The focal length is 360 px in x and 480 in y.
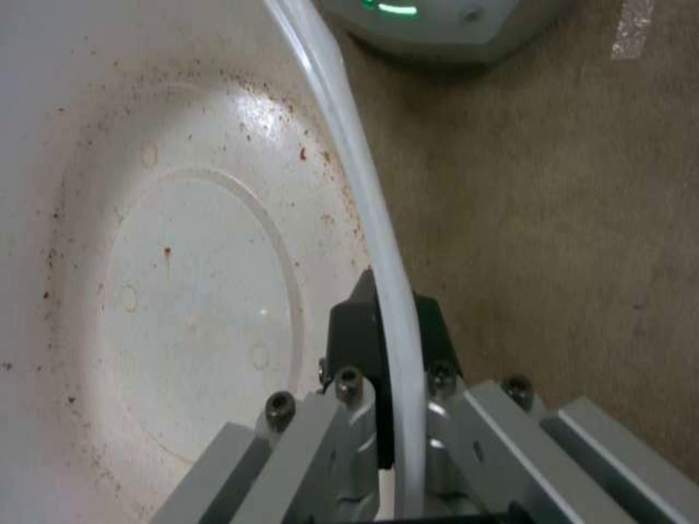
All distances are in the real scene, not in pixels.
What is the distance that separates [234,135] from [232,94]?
1.4 centimetres

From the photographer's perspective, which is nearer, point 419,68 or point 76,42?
point 76,42

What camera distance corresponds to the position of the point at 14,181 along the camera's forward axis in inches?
6.31

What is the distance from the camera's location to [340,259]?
159 mm

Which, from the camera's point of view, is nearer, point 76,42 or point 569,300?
point 76,42

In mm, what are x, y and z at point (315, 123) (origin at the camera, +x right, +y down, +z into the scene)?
(-16, -46, 157)

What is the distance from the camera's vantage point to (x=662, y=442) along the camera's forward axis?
1.945 ft

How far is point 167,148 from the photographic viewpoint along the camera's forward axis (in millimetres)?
173

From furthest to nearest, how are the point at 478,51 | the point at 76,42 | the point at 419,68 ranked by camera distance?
the point at 419,68 → the point at 478,51 → the point at 76,42

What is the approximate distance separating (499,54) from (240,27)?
0.564 metres

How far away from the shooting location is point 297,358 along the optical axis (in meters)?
0.166

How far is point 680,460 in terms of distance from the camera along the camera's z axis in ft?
1.923

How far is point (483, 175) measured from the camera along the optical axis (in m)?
0.675

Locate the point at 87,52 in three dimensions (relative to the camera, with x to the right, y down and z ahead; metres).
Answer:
(-0.115, -0.069, 0.153)

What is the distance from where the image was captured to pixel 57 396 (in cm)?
17.3

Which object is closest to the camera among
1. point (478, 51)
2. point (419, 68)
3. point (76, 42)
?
point (76, 42)

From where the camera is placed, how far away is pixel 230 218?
6.64 inches

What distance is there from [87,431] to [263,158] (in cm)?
13.6

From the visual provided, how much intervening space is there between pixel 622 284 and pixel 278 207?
0.663 metres

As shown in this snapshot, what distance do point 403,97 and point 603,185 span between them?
1.237 feet

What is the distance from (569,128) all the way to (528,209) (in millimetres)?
120

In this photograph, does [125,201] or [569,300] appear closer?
[125,201]

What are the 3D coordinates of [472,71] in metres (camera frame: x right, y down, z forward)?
(0.226, -0.267, 0.660)
